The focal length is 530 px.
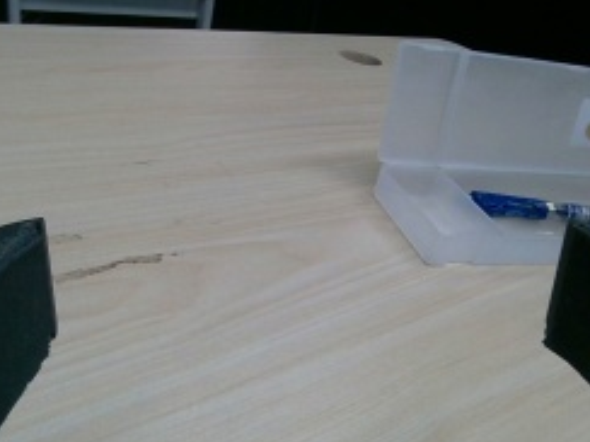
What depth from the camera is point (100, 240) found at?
233 millimetres

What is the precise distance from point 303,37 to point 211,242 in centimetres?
42.6

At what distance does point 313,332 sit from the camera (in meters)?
0.217

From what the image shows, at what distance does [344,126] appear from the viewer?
408 mm

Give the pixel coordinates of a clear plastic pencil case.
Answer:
[516, 119]

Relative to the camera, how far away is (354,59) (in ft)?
1.881

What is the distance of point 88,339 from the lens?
18.7cm

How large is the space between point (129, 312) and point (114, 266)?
1.11 inches

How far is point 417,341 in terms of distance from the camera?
0.747ft

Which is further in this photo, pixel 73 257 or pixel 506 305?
pixel 506 305

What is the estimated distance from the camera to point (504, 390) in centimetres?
21.6

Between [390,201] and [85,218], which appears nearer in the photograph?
[85,218]

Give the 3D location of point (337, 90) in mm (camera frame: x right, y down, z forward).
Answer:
(38, -119, 477)

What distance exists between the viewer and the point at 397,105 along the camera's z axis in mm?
310

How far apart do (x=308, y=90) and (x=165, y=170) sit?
0.204 m

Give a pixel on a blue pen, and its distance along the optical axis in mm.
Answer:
(557, 208), 347 mm

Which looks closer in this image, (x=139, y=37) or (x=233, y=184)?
(x=233, y=184)

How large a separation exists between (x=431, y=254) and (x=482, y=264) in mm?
33

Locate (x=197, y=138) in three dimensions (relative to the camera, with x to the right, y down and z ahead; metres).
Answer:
(-0.064, -0.054, 0.338)
